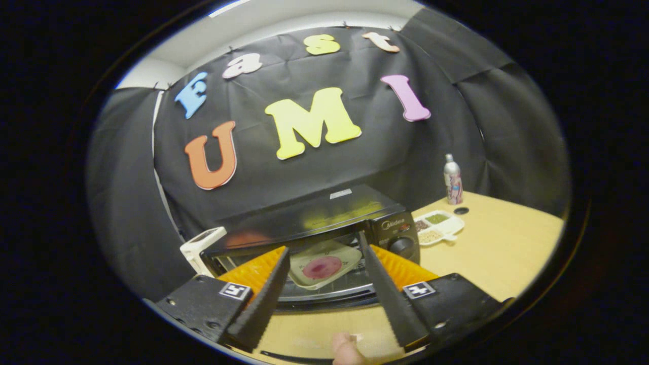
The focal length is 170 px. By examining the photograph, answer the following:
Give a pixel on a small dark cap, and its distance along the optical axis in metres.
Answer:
(461, 211), 0.414 metres

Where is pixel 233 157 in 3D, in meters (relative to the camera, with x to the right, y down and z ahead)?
(-0.396, -0.136, 0.615)

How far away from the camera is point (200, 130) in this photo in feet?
1.900

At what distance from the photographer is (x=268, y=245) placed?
20.3cm

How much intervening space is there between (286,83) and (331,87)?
0.698ft

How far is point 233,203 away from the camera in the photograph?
638 mm

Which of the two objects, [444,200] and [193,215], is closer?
[444,200]

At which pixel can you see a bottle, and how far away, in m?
(452,179), 0.447 m

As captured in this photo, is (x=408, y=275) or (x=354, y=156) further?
(x=354, y=156)

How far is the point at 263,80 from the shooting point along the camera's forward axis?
0.592m

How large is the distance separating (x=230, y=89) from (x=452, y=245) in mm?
1097

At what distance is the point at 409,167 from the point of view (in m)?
0.646

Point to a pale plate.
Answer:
[304,276]

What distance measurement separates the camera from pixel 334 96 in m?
0.617

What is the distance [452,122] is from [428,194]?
0.478 meters

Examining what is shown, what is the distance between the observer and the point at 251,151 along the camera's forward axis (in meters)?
0.622

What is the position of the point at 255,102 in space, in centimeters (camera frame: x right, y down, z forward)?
(-32.0, -43.5, 60.5)

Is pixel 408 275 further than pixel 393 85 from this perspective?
No

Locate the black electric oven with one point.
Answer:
[324, 208]

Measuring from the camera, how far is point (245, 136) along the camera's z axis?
61.3cm

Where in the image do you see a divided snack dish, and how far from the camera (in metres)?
(438, 227), 0.376 metres

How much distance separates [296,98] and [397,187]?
628 mm
